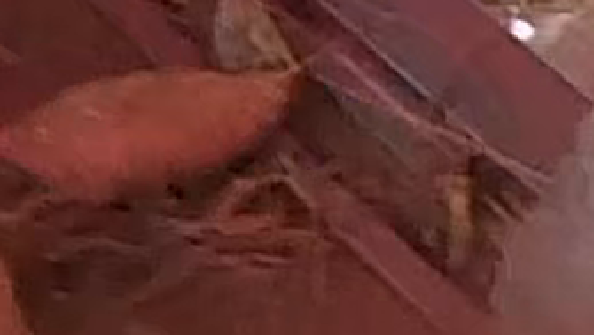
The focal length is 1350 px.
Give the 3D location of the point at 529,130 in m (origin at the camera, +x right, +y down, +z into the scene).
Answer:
(0.095, -0.015, 0.549)

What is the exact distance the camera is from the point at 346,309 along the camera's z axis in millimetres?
553

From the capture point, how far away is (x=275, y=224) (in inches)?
22.52

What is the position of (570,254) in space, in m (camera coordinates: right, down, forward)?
(0.075, 0.024, 0.369)

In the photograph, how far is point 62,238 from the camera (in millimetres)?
565

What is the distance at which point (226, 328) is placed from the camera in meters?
0.549

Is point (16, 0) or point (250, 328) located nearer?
point (250, 328)

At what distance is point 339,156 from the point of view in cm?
58.2

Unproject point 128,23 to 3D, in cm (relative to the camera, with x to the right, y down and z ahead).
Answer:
(-7.7, -6.5, 61.0)

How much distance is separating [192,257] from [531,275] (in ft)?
0.718

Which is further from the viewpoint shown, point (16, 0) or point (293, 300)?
point (16, 0)

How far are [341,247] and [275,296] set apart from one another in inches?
1.38

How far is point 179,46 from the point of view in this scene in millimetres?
610

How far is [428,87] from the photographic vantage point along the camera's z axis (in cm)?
56.6

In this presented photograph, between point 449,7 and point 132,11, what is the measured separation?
0.478ft

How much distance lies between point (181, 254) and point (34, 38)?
0.426ft

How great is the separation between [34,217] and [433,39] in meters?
0.184

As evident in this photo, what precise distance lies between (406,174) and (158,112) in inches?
4.22

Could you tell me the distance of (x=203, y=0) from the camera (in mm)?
614

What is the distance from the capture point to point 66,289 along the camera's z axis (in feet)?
1.805
